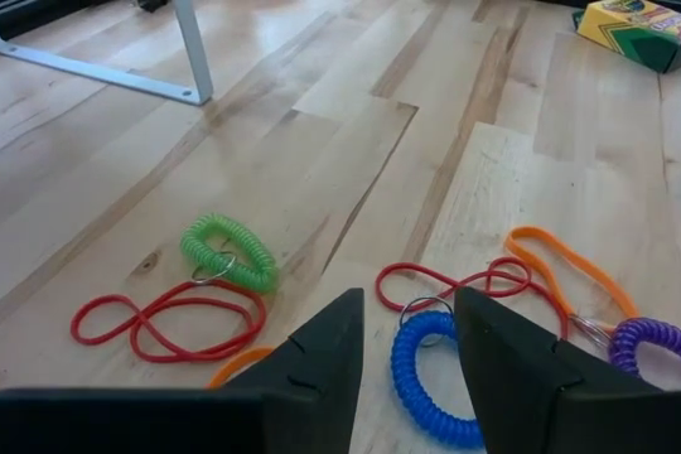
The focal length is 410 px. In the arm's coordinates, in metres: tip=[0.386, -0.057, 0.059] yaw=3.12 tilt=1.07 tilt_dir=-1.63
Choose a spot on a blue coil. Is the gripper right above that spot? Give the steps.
Blue coil: at (457, 430)
Spot straight below the gripper: (388, 401)
Offset right in the image ≈ 0.025 m
Offset up in the image ≈ -0.013 m
Image right, in the arm's axes = (cos(yaw), sin(yaw)) = (cos(3.12), sin(3.12)) = (-1.000, 0.022)
Image up, in the arm's axes = (-sin(yaw), cos(yaw)) = (-0.022, -1.000)
Move = offset right × image right + offset up × image up = 0.025 × (-1.000, 0.022) + (-0.013) × (-0.022, -1.000) = (-0.025, 0.014) m
New position = tip + move = (0.386, -0.057) + (-0.025, 0.014) = (0.361, -0.043) m
Length of the move = √((-0.025)² + 0.014²) = 0.029 m
Lined up (within 0.02 m)? 0.029 ≥ 0.02, so no
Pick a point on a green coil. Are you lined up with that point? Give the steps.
Green coil: at (255, 276)
Spot straight below the gripper: (388, 401)
Offset right in the image ≈ -0.063 m
Offset up in the image ≈ 0.057 m
Image right, in the arm's axes = (cos(yaw), sin(yaw)) = (cos(3.12), sin(3.12)) = (-1.000, 0.022)
Image up, in the arm's axes = (-sin(yaw), cos(yaw)) = (-0.022, -1.000)
Move = offset right × image right + offset up × image up = -0.063 × (-1.000, 0.022) + 0.057 × (-0.022, -1.000) = (0.062, -0.058) m
New position = tip + move = (0.386, -0.057) + (0.062, -0.058) = (0.448, -0.115) m
Length of the move = √(0.062² + (-0.058)²) = 0.085 m
Lined up (within 0.02 m)? 0.085 ≥ 0.02, so no
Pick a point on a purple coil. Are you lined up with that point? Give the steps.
Purple coil: at (637, 329)
Spot straight below the gripper: (388, 401)
Offset right in the image ≈ 0.110 m
Offset up in the image ≈ 0.027 m
Image right, in the arm's axes = (cos(yaw), sin(yaw)) = (cos(3.12), sin(3.12)) = (-1.000, 0.022)
Image up, in the arm's axes = (-sin(yaw), cos(yaw)) = (-0.022, -1.000)
Move = offset right × image right + offset up × image up = 0.110 × (-1.000, 0.022) + 0.027 × (-0.022, -1.000) = (-0.111, -0.025) m
New position = tip + move = (0.386, -0.057) + (-0.111, -0.025) = (0.275, -0.082) m
Length of the move = √((-0.111)² + (-0.025)²) = 0.114 m
Lined up (within 0.02 m)? 0.114 ≥ 0.02, so no
